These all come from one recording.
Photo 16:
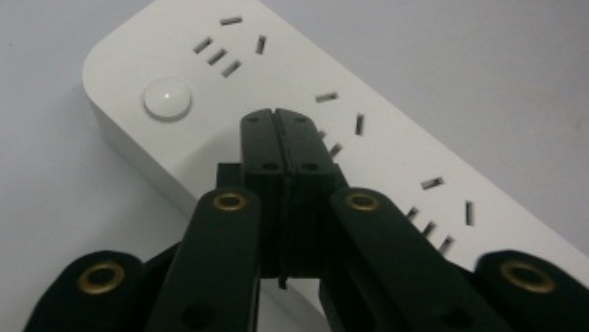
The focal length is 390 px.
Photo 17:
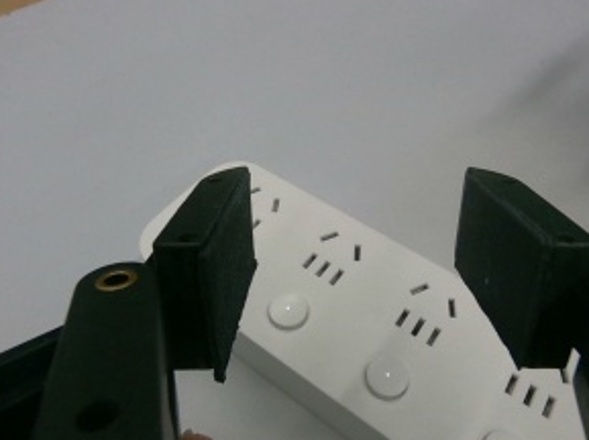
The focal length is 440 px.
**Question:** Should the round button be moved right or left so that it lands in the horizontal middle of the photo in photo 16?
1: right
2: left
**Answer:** 1: right

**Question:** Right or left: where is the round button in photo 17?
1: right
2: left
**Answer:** 1: right

